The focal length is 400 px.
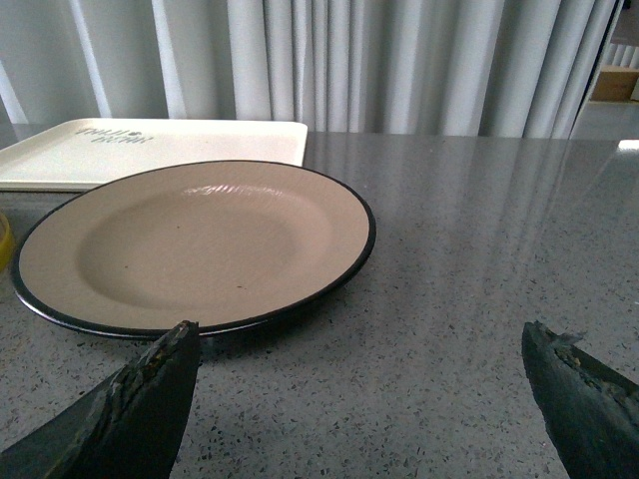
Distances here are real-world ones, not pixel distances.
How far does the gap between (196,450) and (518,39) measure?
2.256 feet

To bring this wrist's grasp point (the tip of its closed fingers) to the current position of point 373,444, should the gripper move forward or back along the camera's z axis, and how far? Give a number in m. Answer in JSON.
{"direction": "forward", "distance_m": 0.082}

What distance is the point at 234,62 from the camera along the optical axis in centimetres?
62.5

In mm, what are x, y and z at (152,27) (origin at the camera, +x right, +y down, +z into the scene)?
(-265, -343, 623)

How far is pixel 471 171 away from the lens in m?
0.517

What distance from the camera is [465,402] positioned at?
203 millimetres

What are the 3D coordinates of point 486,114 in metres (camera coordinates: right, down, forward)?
(0.288, -0.225, 0.682)

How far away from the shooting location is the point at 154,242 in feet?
1.005

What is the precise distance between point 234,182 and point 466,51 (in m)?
0.464

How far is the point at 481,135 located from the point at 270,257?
21.44 inches

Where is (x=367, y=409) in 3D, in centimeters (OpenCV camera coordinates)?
(2.4, 8.3, 19.8)

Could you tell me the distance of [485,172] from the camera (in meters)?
0.514

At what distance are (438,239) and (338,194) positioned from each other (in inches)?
4.21

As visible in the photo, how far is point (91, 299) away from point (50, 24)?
650mm

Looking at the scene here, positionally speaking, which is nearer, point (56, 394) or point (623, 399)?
point (623, 399)

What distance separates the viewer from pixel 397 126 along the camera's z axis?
66.9 centimetres

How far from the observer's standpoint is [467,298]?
28.0 centimetres

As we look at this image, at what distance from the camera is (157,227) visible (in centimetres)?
32.1

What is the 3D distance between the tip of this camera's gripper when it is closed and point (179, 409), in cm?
4.4

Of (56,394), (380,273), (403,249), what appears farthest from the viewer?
(403,249)

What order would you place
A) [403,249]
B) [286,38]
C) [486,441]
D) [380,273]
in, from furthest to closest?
[286,38] → [403,249] → [380,273] → [486,441]

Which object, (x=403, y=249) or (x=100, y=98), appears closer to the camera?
(x=403, y=249)

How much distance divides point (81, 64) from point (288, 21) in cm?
36.0

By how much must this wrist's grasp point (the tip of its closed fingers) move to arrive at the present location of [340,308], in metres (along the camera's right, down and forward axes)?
(0.006, 0.021, 0.166)

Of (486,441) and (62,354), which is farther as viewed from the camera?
(62,354)

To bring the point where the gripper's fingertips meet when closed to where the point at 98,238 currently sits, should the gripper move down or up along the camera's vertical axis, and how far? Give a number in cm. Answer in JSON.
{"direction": "up", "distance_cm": 2.7}

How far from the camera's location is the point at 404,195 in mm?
440
